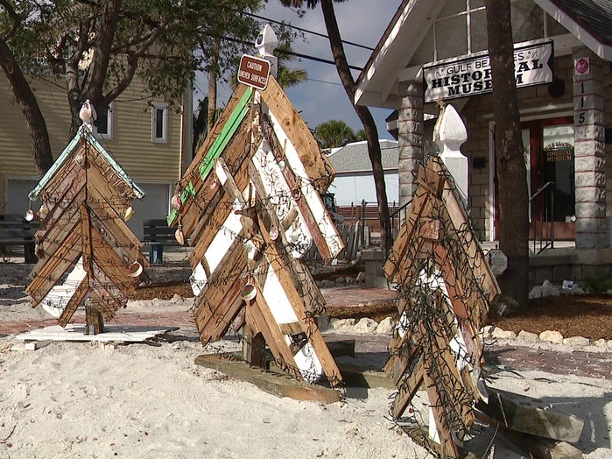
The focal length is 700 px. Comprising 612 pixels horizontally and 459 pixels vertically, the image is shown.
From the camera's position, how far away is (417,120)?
1238cm

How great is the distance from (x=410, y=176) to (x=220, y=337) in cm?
750

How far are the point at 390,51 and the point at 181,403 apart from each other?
8.81m

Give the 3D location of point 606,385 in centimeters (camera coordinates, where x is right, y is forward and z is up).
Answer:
(234, 541, -122)

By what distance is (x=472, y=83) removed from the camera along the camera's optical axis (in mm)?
11189

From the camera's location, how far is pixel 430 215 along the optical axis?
144 inches

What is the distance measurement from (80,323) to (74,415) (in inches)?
153

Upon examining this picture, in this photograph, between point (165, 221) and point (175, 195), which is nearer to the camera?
point (175, 195)

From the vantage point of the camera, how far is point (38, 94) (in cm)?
2486

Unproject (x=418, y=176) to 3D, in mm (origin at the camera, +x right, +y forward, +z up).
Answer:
(606, 3757, 284)

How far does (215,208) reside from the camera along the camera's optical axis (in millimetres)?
5595

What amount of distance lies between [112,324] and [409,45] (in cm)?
726

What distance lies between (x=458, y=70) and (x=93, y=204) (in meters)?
6.97

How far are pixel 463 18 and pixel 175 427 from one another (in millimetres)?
9625

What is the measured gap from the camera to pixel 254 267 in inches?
206

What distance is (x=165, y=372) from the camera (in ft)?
17.9

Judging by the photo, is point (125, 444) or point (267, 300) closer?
point (125, 444)

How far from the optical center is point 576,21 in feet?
31.8

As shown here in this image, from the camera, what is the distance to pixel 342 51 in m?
15.0

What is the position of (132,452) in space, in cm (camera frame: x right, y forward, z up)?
(-96, 395, -124)

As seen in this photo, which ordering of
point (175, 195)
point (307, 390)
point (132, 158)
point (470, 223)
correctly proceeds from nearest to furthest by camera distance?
point (470, 223)
point (307, 390)
point (175, 195)
point (132, 158)

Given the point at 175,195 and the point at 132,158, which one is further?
the point at 132,158

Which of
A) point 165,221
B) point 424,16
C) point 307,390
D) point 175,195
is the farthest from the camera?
point 165,221
